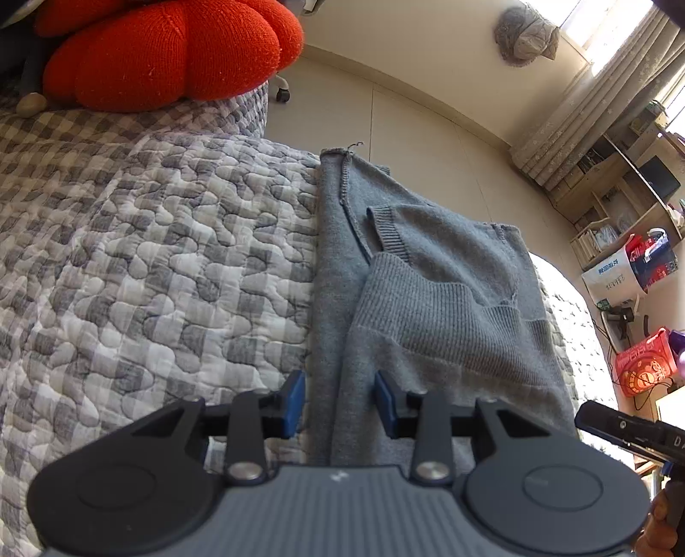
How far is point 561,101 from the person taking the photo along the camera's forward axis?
137.3 centimetres

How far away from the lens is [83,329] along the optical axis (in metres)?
0.139

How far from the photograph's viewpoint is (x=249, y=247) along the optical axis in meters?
0.216

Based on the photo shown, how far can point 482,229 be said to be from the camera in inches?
13.06

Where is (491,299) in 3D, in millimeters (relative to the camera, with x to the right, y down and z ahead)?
(136, -2, 260)

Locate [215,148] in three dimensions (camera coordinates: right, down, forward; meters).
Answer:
(-0.106, -0.134, 0.242)

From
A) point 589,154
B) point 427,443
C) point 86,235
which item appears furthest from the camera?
point 589,154

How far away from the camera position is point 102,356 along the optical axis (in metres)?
0.138

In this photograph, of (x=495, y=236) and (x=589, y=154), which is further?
(x=589, y=154)

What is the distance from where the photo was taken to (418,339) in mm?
192

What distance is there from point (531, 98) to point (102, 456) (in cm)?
246.7

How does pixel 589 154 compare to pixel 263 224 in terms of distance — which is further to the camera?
pixel 589 154

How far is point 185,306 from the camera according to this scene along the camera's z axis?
0.577ft

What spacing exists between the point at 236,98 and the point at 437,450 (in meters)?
0.473

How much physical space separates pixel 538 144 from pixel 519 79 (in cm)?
47.1

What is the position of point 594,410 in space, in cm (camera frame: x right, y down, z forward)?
(18.5, 7.9, 16.5)

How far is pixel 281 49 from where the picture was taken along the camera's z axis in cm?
30.1

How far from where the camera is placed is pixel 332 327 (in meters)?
0.192

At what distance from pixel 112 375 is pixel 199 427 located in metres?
0.097

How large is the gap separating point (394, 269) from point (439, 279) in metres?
0.049

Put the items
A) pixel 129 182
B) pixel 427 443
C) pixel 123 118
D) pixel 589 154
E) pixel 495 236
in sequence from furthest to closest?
pixel 589 154
pixel 495 236
pixel 123 118
pixel 129 182
pixel 427 443

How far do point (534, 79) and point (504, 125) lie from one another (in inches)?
17.36

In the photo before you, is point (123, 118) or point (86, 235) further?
point (123, 118)
